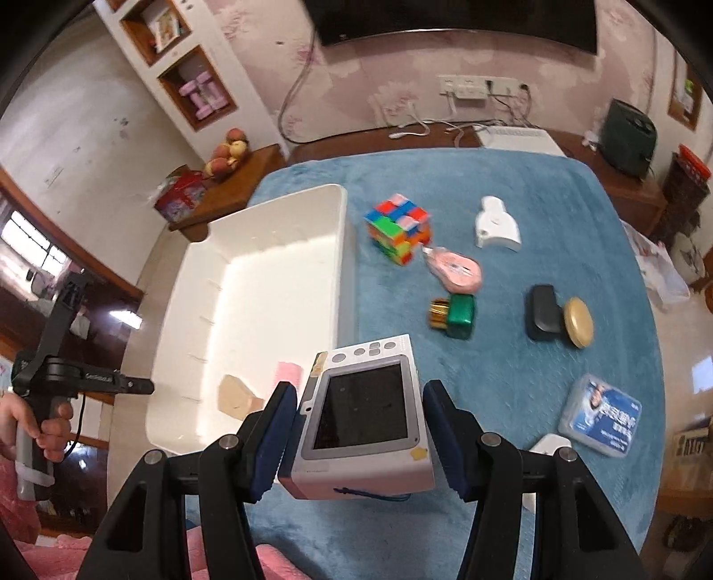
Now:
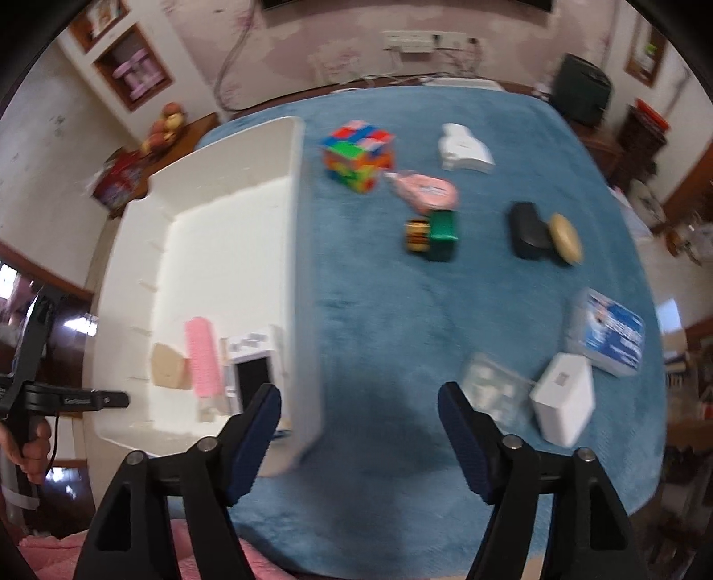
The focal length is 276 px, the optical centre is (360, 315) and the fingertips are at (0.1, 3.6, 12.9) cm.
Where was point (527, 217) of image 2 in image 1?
[542, 302]
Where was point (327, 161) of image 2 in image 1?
[370, 231]
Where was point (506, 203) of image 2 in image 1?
[527, 283]
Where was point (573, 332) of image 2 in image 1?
[568, 413]
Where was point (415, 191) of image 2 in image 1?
[444, 269]
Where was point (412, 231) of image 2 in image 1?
[434, 311]
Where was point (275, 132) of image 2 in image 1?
[324, 197]
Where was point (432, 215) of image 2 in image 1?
[452, 298]
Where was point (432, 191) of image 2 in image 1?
[460, 271]
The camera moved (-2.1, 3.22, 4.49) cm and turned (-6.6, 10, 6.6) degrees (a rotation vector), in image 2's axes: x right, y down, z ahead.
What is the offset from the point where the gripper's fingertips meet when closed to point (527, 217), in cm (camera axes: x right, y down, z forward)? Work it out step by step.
Match in image 1: (542, 302)
Lens distortion: noticeable, but triangulation still works here
With the camera's turn undone = (542, 302) rotated by (6.6, -10, -6.6) degrees = (478, 256)
Disparity in x = 478 − 527 = -49 px
Pixels from centre = 478 − 360 = 118 px
Depth = (focal length × move right − pixels from centre × move ahead) ÷ disparity = (276 × (-2.1) − 118 × 4.49) ÷ (-49) = (-579.6 − 529.82) ÷ (-49) = -1109.42 ÷ (-49) = 22.6 cm
Right of the camera ≈ 16.6 cm
Down from the camera ≈ -9.8 cm
Offset = (right, down, depth) − fingertips = (16.6, -9.8, 22.6) − (0.1, 3.6, 12.9) = (16.5, -13.4, 9.7) cm
Would the fingertips close on that exact spot? no
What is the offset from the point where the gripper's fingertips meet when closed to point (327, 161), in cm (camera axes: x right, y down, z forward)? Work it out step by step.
Match in image 1: (370, 231)
Lens distortion: too large to triangulate
Estimated depth ≈ 26.6 cm
Right of the camera ≈ -3.6 cm
Down from the camera ≈ -16.9 cm
Offset = (right, down, depth) − fingertips = (-3.6, -16.9, 26.6) − (0.1, 3.6, 12.9) = (-3.7, -20.5, 13.7) cm
Would the fingertips close on that exact spot? no
